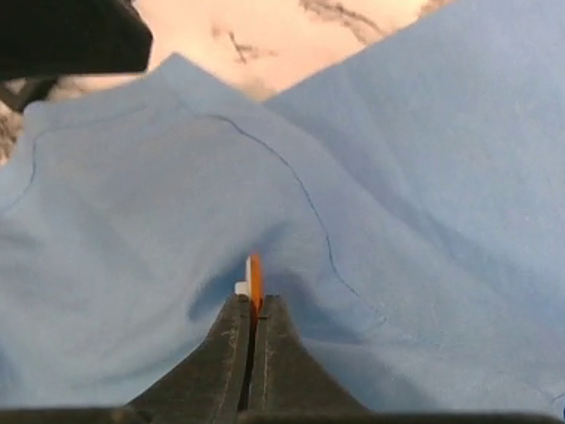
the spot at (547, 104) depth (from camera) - 232 mm
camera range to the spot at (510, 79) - 237 mm
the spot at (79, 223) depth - 235 mm
